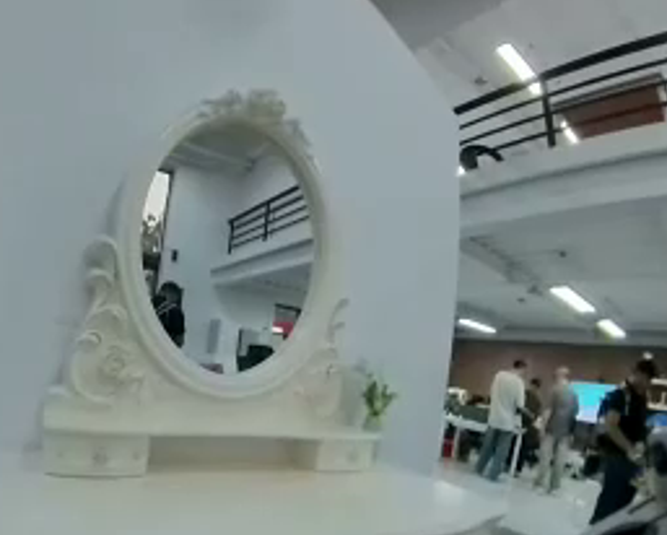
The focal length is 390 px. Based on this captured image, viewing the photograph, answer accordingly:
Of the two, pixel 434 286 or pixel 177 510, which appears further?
pixel 434 286

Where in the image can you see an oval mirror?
(229, 240)

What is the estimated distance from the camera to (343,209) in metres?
1.110

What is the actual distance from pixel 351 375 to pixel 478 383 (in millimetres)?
6787

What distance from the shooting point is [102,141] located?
28.09 inches

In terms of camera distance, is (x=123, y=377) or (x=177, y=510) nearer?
(x=177, y=510)

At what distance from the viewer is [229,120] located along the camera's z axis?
86.9 cm

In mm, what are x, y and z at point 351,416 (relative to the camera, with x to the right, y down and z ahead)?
(60, 386, 991)

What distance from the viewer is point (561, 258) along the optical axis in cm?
465.0

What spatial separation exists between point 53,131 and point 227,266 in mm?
471

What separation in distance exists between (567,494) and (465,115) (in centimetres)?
510.0

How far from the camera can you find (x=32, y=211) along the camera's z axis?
604 millimetres

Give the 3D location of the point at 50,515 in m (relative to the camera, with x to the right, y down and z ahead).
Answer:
(-0.331, 0.294, 0.320)

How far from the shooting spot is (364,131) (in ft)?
4.034

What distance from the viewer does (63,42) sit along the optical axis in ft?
2.244

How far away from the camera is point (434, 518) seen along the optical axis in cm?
59.7

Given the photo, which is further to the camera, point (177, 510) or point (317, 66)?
point (317, 66)

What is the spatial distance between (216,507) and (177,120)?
2.455 ft
